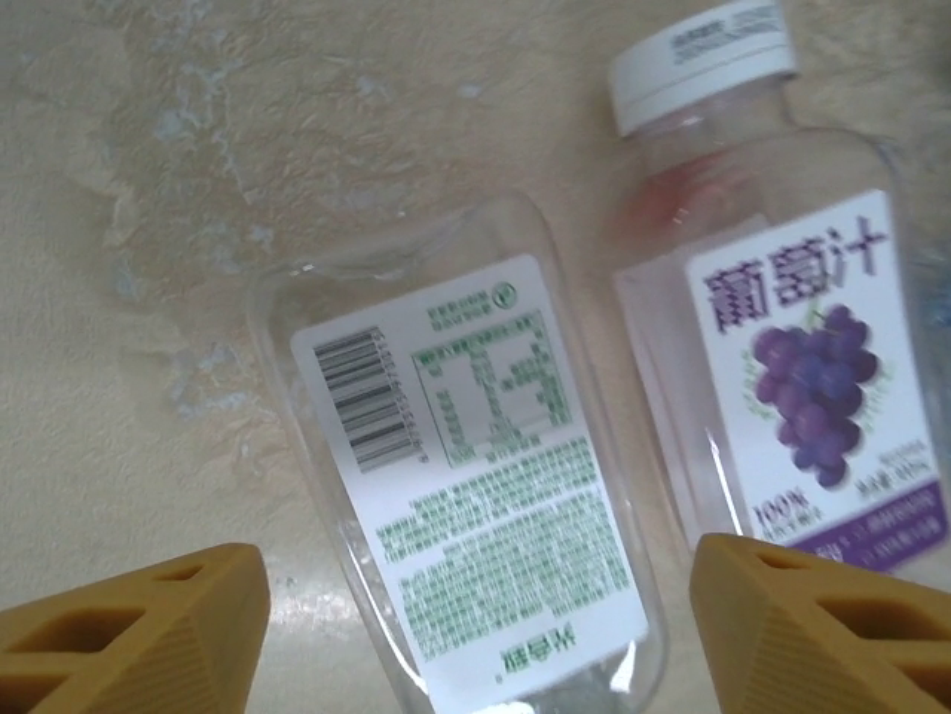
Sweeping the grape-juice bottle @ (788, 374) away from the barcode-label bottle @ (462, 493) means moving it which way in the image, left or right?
right
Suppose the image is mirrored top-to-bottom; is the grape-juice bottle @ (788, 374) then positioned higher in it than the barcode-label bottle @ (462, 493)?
no
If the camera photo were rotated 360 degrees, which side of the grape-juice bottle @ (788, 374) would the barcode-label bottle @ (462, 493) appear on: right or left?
left
